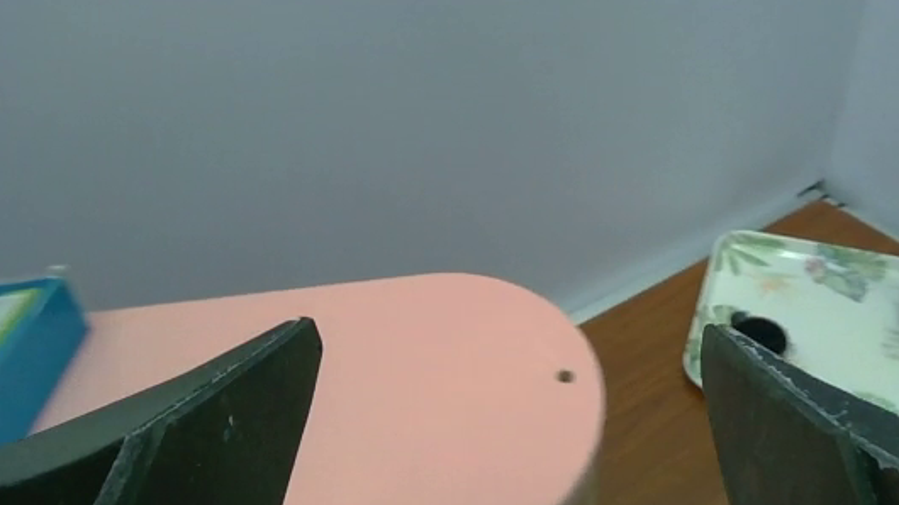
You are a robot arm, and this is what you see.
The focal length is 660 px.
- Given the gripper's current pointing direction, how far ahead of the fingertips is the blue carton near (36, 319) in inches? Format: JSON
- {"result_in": 4.1}
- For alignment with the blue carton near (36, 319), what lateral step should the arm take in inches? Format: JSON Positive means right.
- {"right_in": -9.6}
